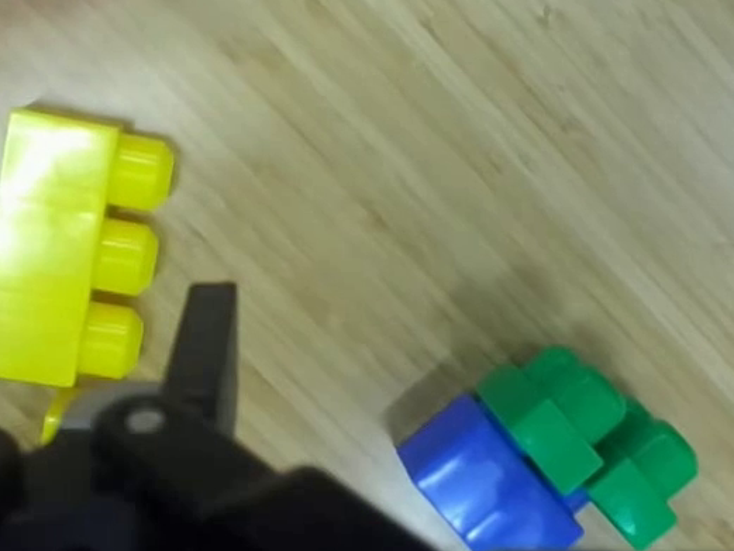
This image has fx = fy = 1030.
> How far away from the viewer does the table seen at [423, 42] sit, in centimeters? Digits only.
38.9
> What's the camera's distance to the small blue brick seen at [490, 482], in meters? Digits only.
0.368
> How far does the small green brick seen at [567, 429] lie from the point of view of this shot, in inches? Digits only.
13.9
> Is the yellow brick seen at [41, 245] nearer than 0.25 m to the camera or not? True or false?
false
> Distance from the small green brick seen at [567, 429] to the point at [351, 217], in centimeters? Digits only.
11.3
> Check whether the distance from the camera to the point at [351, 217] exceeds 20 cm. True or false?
true
